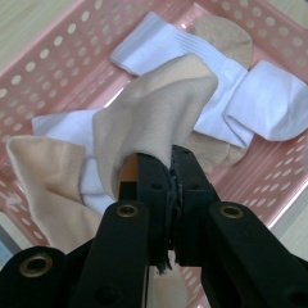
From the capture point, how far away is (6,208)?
0.691 feet

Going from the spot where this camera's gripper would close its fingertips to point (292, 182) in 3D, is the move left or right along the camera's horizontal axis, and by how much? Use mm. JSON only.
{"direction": "right", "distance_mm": 89}

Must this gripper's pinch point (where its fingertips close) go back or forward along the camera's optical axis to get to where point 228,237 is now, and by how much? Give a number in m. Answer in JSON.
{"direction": "back", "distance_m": 0.050}

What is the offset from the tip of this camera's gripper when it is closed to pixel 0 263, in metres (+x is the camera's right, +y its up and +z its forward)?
(-0.101, -0.062, 0.057)

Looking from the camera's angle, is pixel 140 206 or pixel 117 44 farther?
pixel 117 44

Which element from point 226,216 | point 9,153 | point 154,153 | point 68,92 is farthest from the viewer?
point 68,92

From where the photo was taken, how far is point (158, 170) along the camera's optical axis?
0.094 m

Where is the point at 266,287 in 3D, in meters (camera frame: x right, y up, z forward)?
(0.020, -0.024, 0.051)

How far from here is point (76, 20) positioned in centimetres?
21.8

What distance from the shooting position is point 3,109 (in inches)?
8.72

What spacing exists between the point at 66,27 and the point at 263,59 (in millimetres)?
193

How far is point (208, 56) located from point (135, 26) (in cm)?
8.5

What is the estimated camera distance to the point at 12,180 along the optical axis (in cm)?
26.0

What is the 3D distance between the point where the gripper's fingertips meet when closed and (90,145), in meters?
0.151

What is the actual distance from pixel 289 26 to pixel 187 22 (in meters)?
0.099

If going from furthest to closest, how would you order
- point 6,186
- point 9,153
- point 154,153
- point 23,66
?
point 6,186, point 23,66, point 9,153, point 154,153

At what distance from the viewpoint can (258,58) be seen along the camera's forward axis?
0.287 meters

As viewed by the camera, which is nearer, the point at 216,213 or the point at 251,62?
the point at 216,213

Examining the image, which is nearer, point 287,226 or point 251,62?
point 287,226

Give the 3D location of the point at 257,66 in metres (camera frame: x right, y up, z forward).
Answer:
(0.101, 0.086, 0.278)

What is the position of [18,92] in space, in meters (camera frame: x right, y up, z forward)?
(-0.112, 0.050, 0.223)

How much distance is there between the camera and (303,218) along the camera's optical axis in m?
0.262

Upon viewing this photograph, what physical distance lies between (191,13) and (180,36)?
40mm

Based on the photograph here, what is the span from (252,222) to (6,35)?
32.8 cm

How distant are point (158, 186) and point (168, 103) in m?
0.054

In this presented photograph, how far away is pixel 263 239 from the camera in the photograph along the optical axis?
6.4cm

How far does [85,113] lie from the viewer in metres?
0.264
